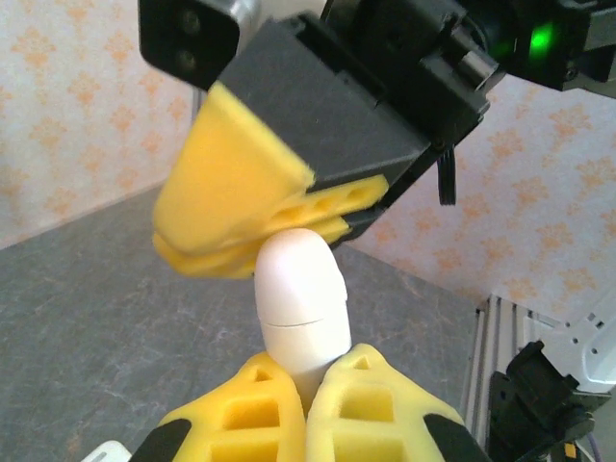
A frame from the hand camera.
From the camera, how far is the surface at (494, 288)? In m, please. about 0.746 metres
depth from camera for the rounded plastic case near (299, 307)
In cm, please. about 8.1 centimetres
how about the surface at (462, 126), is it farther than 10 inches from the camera no
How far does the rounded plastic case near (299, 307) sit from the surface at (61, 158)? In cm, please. about 70.0 centimetres
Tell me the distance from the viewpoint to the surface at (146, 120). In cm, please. about 76.4 centimetres
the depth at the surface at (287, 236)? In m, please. about 0.091 metres
